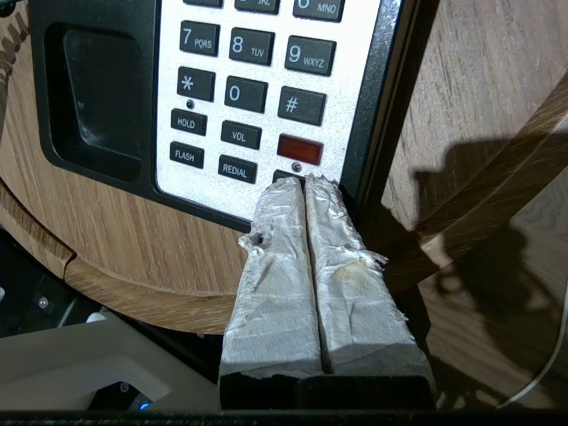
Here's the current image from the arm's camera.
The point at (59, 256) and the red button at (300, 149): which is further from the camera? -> The point at (59, 256).
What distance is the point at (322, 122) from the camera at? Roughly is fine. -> 12 centimeters.
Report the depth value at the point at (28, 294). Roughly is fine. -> 42 centimeters.
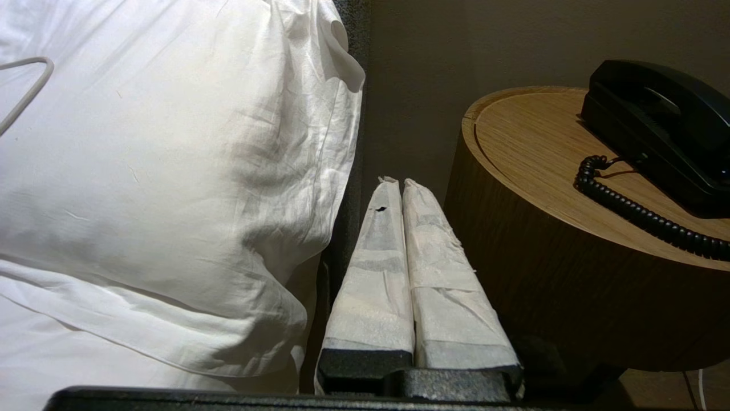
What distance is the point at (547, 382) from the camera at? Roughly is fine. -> 82 centimeters.
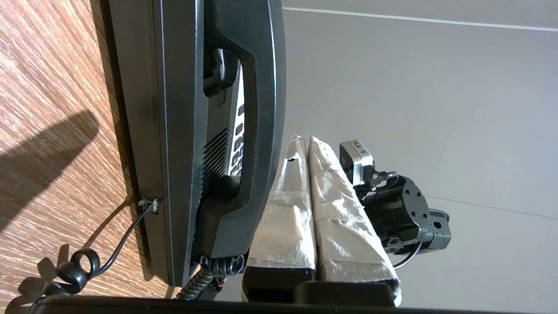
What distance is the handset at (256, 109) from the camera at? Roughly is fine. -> 17 centimeters.
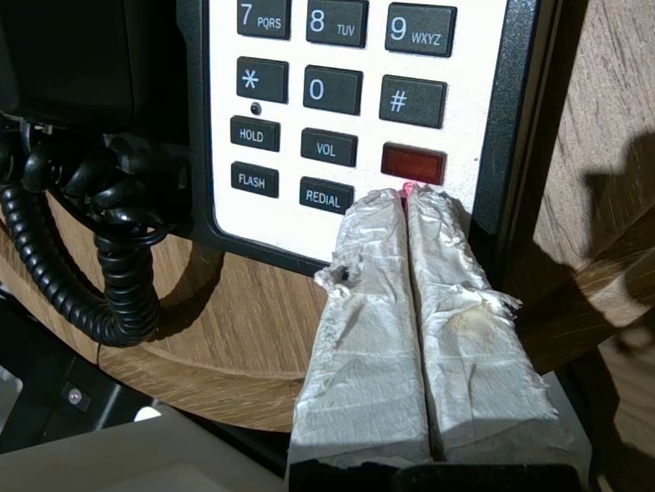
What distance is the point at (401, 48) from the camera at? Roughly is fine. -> 12 centimeters.
